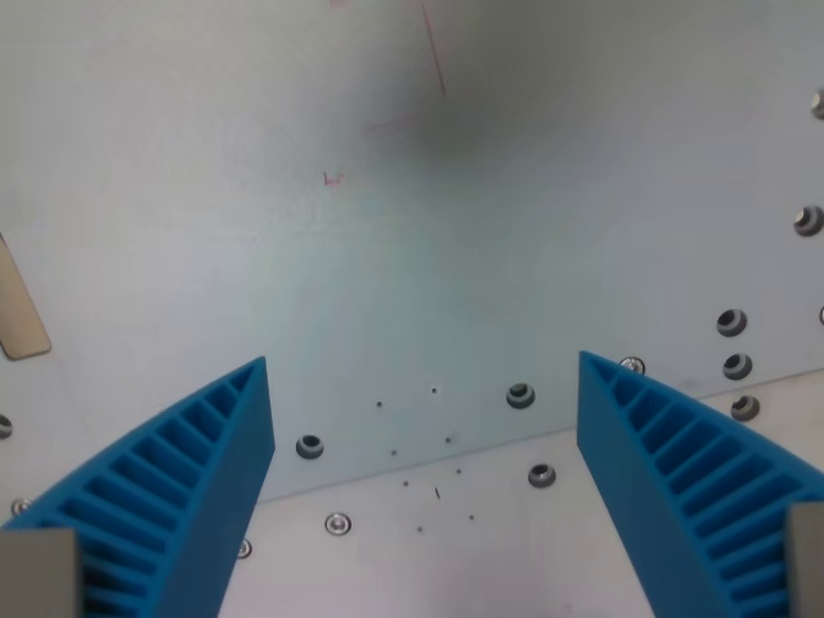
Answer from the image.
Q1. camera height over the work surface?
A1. 444 mm

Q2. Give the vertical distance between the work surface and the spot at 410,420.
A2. 0 mm

